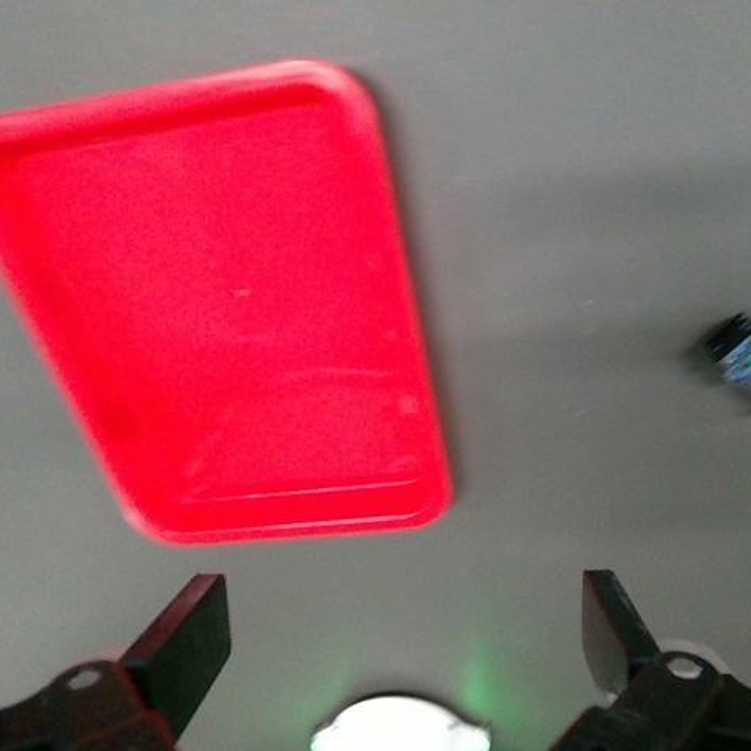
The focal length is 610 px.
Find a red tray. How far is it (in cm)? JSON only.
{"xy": [193, 241], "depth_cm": 40.8}
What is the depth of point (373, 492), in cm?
49.2
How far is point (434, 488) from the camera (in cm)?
46.7
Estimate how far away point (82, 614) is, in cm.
60.0
